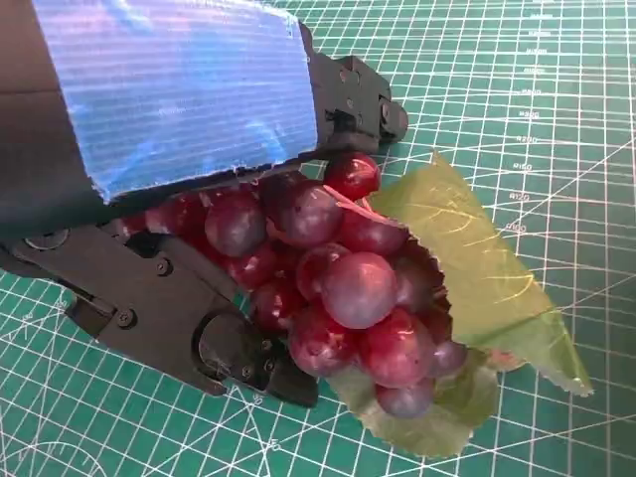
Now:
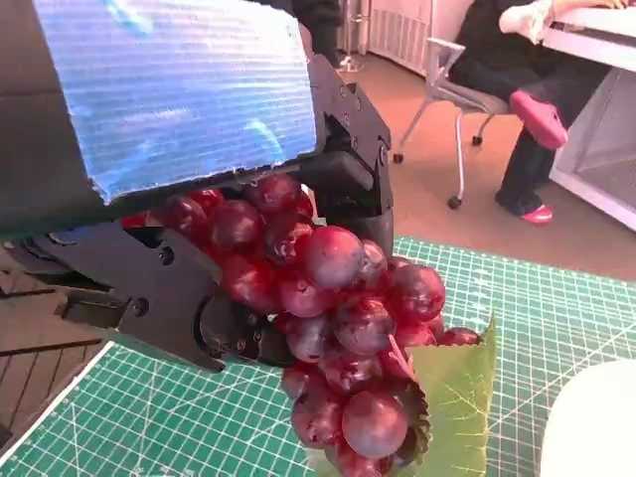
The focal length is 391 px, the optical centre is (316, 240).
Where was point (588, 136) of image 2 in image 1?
out of view
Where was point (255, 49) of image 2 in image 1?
moved
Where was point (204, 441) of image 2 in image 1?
hidden
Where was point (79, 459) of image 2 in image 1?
out of view
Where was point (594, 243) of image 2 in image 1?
out of view
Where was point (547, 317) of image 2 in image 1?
out of view
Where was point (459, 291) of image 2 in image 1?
[507, 20]
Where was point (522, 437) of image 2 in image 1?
[616, 195]
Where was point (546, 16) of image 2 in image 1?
out of view
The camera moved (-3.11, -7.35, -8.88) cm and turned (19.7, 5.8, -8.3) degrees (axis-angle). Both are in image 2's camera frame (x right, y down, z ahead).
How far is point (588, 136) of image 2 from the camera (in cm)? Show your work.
Same point in image 1: out of view, so can't triangulate
Estimated depth ≈ 173.3 cm
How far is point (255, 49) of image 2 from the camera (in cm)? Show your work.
Same point in image 1: it moved, so can't triangulate
Estimated depth ≈ 6.5 cm
